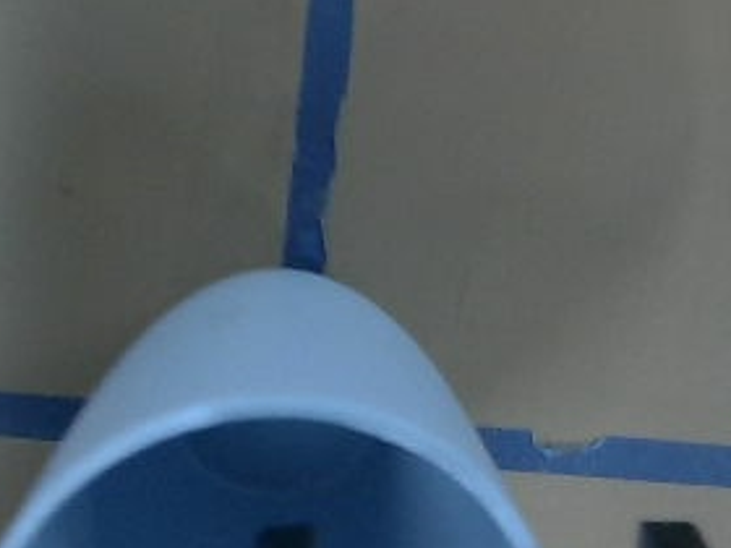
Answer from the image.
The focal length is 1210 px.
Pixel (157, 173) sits 29 centimeters from the camera.
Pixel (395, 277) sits 30 centimeters from the camera.
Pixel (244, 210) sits 29 centimeters from the camera.
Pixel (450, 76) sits 29 centimeters from the camera.
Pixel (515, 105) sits 29 centimeters from the camera.
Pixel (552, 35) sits 29 centimeters from the camera.
